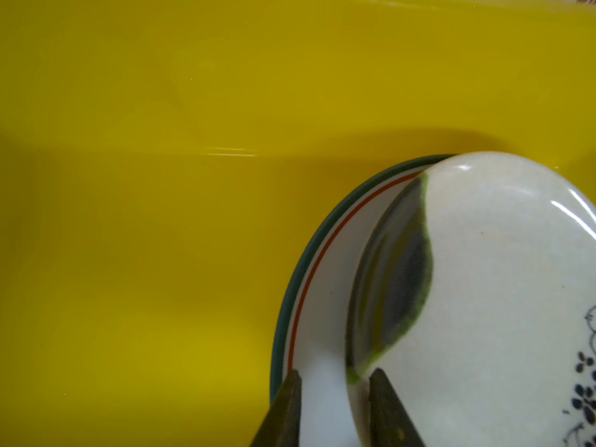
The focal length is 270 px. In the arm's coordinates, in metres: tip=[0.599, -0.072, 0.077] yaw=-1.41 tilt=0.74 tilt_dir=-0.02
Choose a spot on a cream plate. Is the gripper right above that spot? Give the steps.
Cream plate: at (510, 306)
Going straight down, the gripper lands at: (328, 378)
Offset right in the picture ≈ 0.088 m
Offset up in the picture ≈ 0.023 m
Picture right, in the arm's axes = (cos(yaw), sin(yaw)) = (cos(-1.41), sin(-1.41)) = (0.160, -0.987)
Picture up, in the arm's axes = (-sin(yaw), cos(yaw)) = (0.987, 0.160)
Move = offset right × picture right + offset up × picture up = 0.088 × (0.160, -0.987) + 0.023 × (0.987, 0.160) = (0.037, -0.083) m
Goal = tip + move = (0.599, -0.072) + (0.037, -0.083) = (0.636, -0.155) m
Length of the move = √(0.037² + (-0.083)²) = 0.091 m
Lined up (within 0.02 m)? 0.091 ≥ 0.02, so no
